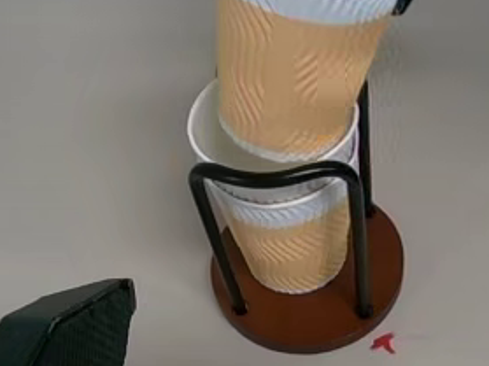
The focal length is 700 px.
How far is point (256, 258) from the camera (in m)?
0.32
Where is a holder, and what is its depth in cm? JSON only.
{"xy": [330, 317], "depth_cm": 34.8}
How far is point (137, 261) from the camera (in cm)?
38.9
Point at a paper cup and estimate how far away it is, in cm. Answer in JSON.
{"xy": [302, 18], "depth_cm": 21.9}
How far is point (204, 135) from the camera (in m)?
0.30
